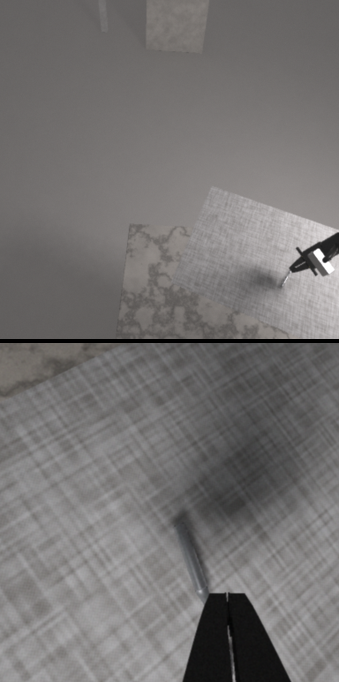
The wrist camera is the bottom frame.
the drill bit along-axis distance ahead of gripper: 3.2 cm
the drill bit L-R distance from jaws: 1.6 cm left
